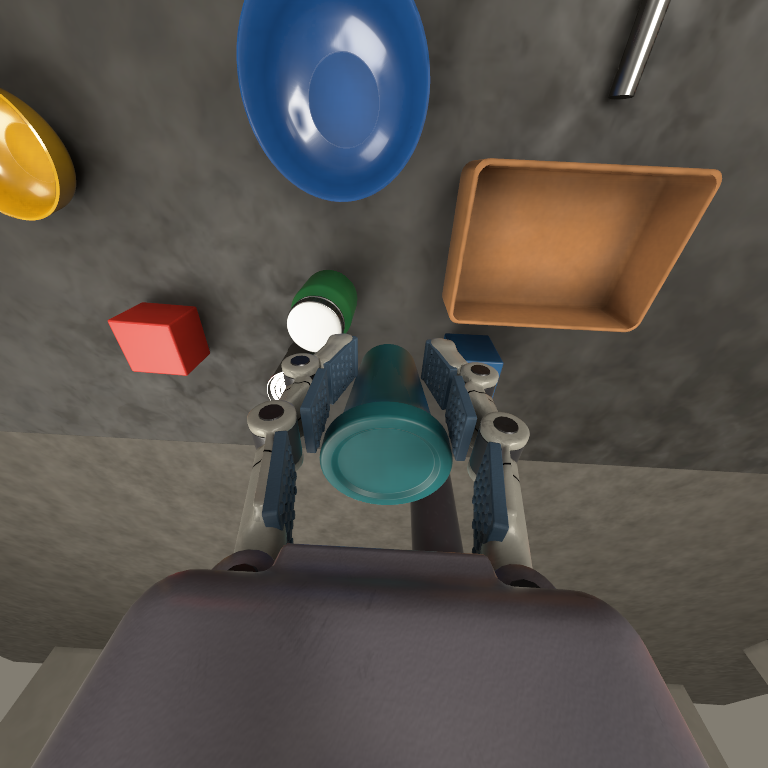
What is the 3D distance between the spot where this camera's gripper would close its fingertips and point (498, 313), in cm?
19.0

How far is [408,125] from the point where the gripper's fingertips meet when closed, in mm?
196

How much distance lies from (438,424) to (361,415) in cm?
3.0

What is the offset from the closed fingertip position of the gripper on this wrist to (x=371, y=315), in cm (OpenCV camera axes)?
(-1.6, -6.9, 18.8)

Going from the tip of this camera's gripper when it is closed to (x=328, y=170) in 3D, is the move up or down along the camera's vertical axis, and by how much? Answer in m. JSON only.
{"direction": "up", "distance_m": 0.166}

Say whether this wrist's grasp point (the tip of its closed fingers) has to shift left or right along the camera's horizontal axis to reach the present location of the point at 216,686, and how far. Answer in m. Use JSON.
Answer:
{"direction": "left", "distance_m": 0.022}

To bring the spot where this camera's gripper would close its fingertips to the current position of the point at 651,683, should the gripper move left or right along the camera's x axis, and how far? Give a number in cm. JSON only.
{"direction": "right", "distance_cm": 3.1}

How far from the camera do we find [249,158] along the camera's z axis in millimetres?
251

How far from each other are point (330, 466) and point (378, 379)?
4.2 centimetres

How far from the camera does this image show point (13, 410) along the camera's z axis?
43.2 centimetres

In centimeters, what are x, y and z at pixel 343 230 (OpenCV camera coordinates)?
(-3.8, -14.3, 28.0)

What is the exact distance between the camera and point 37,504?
2163 millimetres

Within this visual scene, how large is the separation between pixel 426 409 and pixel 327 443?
0.043 m

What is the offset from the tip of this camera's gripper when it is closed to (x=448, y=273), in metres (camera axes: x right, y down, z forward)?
(0.057, -0.097, 0.138)

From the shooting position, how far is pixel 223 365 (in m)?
0.373

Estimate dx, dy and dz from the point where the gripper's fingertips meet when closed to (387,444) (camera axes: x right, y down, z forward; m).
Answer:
(-0.001, 0.029, -0.027)

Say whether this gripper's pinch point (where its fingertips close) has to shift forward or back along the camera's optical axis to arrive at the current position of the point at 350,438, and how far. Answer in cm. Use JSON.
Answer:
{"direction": "back", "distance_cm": 2.9}

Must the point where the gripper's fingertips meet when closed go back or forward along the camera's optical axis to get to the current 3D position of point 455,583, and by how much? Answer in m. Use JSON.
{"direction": "back", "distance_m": 0.091}

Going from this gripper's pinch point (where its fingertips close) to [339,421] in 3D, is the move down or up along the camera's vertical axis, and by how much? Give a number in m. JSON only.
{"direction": "down", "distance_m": 0.020}

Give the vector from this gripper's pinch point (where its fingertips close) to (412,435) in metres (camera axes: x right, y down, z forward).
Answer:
(0.008, 0.025, -0.030)
